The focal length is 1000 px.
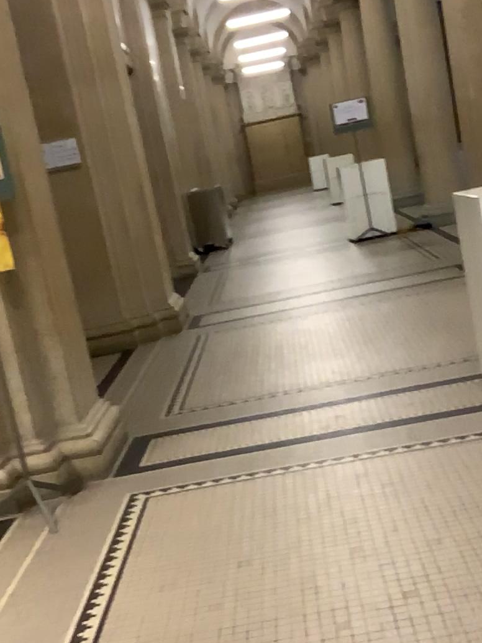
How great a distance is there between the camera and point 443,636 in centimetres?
272

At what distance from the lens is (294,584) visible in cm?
322

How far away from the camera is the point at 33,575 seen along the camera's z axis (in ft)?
12.3

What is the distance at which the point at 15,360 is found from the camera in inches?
189

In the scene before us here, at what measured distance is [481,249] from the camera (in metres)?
4.79

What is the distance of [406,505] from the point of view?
3.72m

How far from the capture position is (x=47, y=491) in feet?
15.5

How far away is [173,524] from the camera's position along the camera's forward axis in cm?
399

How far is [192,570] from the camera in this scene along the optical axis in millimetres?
3498
